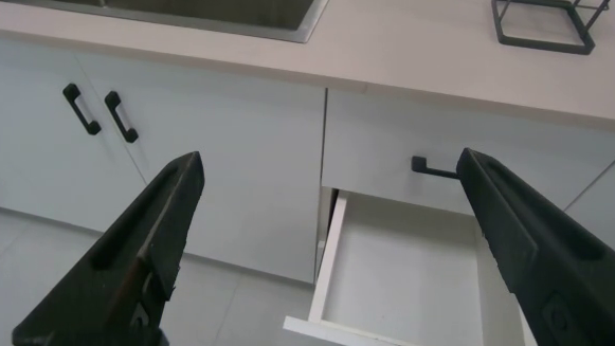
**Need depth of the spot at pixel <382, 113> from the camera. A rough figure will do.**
45 centimetres

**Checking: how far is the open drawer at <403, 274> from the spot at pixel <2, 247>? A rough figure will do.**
120 centimetres

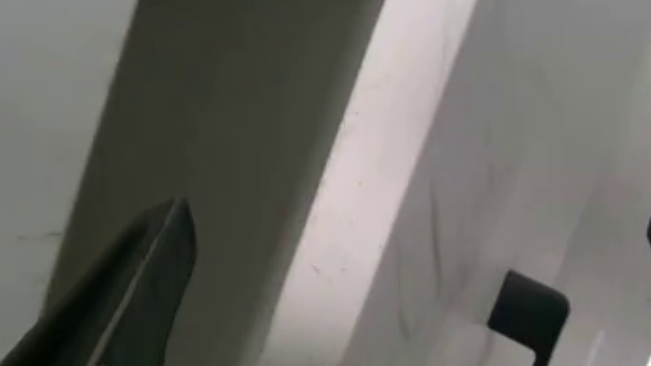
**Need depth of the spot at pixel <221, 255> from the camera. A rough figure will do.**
35 centimetres

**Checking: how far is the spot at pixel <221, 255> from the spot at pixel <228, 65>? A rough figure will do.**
11 centimetres

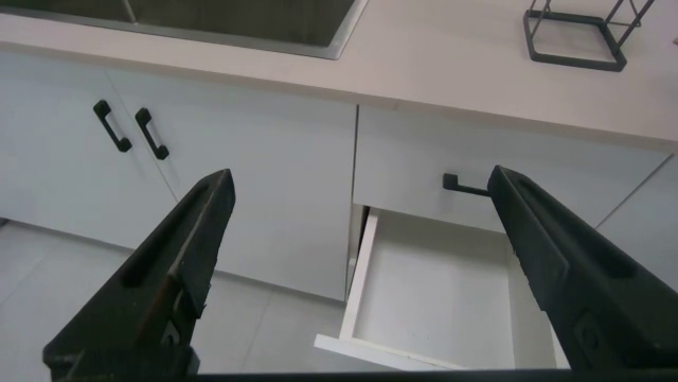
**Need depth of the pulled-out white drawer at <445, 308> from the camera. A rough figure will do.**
66 centimetres

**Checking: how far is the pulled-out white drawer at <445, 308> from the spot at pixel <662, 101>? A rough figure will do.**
45 centimetres

